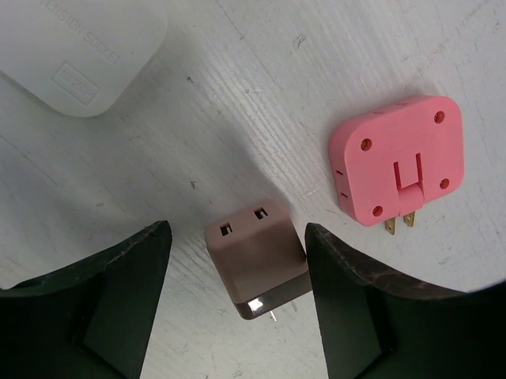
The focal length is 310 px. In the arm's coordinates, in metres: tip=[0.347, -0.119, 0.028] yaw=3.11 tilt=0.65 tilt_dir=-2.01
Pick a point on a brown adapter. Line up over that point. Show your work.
Brown adapter: at (255, 249)
Where the gripper would land: (235, 227)
Offset right in the image ≈ 0.005 m
Offset up in the image ≈ -0.004 m
Image right, in the arm's axes = (cos(yaw), sin(yaw)) = (cos(3.11), sin(3.11)) = (-1.000, 0.032)
Image up, in the arm's axes = (-sin(yaw), cos(yaw)) = (-0.032, -1.000)
Move = offset right * image right + offset up * image up = 0.005 * (-1.000, 0.032) + (-0.004) * (-0.032, -1.000) = (-0.005, 0.004) m
Goal = tip + move = (0.347, -0.119) + (-0.005, 0.004) = (0.342, -0.115) m
Length of the move = sqrt((-0.005)^2 + 0.004^2) = 0.006 m
Lined up before the move (within 0.02 m)? 0.006 < 0.02, so yes
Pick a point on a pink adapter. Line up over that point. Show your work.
Pink adapter: at (396, 154)
Where the gripper would land: (235, 227)
Offset right in the image ≈ 0.077 m
Offset up in the image ≈ 0.034 m
Image right, in the arm's axes = (cos(yaw), sin(yaw)) = (cos(3.11), sin(3.11)) = (-1.000, 0.032)
Image up, in the arm's axes = (-sin(yaw), cos(yaw)) = (-0.032, -1.000)
Move = offset right * image right + offset up * image up = 0.077 * (-1.000, 0.032) + 0.034 * (-0.032, -1.000) = (-0.078, -0.032) m
Goal = tip + move = (0.347, -0.119) + (-0.078, -0.032) = (0.269, -0.151) m
Length of the move = sqrt((-0.078)^2 + (-0.032)^2) = 0.084 m
Lined up before the move (within 0.02 m)? 0.084 >= 0.02, so no
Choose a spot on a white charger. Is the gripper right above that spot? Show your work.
White charger: at (74, 51)
Where the gripper would land: (235, 227)
Offset right in the image ≈ -0.058 m
Offset up in the image ≈ 0.076 m
Image right, in the arm's axes = (cos(yaw), sin(yaw)) = (cos(3.11), sin(3.11)) = (-1.000, 0.032)
Image up, in the arm's axes = (-sin(yaw), cos(yaw)) = (-0.032, -1.000)
Move = offset right * image right + offset up * image up = -0.058 * (-1.000, 0.032) + 0.076 * (-0.032, -1.000) = (0.056, -0.078) m
Goal = tip + move = (0.347, -0.119) + (0.056, -0.078) = (0.403, -0.197) m
Length of the move = sqrt(0.056^2 + (-0.078)^2) = 0.096 m
Lined up (within 0.02 m)? 0.096 >= 0.02, so no
